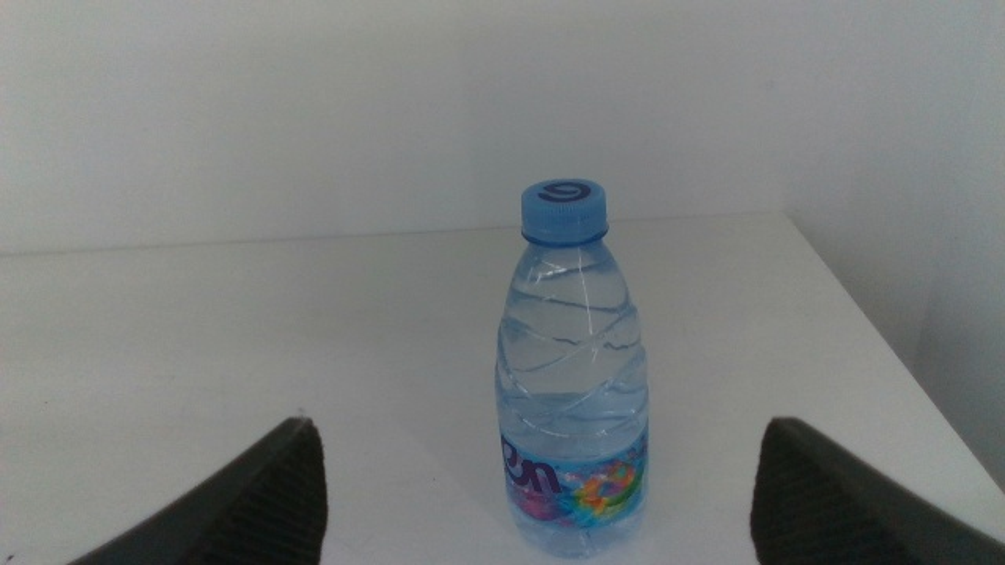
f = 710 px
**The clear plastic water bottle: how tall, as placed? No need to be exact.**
0.17 m

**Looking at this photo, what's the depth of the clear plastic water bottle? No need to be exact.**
0.27 m

